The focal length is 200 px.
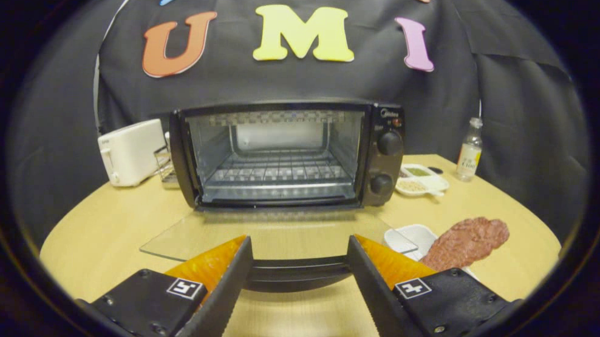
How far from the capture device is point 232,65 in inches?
21.40

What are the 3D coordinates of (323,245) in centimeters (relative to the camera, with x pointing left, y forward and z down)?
(-3.2, 24.7, 12.1)

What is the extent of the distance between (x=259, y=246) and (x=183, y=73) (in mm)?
679

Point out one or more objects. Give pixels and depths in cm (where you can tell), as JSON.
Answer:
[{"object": "lowered glass door", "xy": [272, 237]}, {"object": "white plate", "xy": [412, 238], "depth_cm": 20.2}, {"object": "wooden table", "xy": [109, 227]}]

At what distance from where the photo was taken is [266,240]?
0.257 metres

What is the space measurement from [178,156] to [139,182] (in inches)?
12.20

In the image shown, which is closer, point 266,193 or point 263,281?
point 263,281

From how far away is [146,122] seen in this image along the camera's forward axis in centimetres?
42.6

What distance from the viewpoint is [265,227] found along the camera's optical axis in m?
0.285

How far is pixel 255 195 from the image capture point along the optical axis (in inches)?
12.49

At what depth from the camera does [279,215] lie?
1.044ft

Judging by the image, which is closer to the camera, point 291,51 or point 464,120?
point 291,51

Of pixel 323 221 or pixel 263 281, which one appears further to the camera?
pixel 323 221

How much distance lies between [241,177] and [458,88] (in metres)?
1.018

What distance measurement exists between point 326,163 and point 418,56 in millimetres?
684

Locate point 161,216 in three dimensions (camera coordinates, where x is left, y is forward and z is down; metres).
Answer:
(0.256, 0.284, 0.104)

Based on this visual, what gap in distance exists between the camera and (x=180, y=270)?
0.081 meters

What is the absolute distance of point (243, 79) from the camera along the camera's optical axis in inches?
22.35
